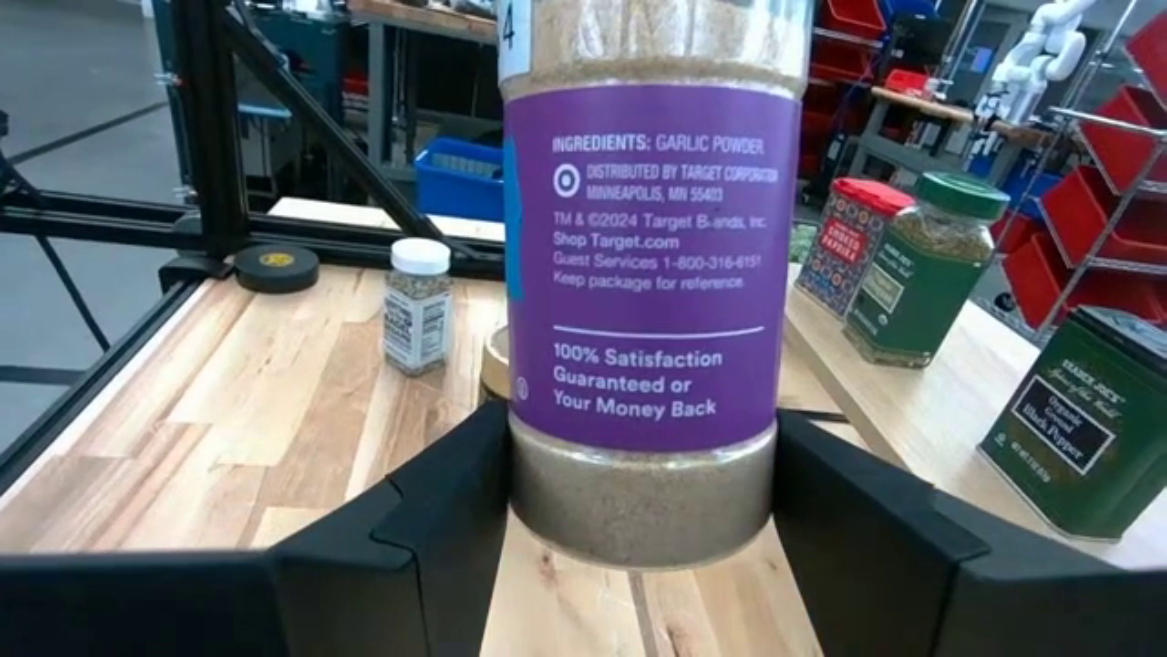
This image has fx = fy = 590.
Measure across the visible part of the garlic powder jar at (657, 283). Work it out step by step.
Actual size ≈ 4.4 cm
Endpoints: (506, 283), (786, 283)
Size in the image = 786 - 506 = 280 px
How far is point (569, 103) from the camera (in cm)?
7.9
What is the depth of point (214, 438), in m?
0.403
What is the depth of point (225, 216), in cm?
60.8
